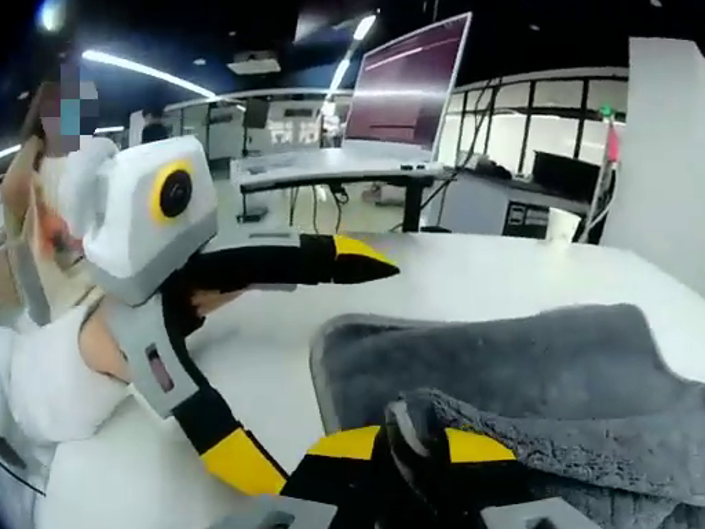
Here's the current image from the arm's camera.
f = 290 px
Q1. Which one's further back, point (307, 364) or the monitor @ (406, 77)?
A1. The monitor @ (406, 77)

Q2. Which one's further back, point (459, 192) or point (416, 346)?
A2. Point (459, 192)

Q3. Which one's further back, point (393, 54) or point (205, 433)?
A3. Point (393, 54)

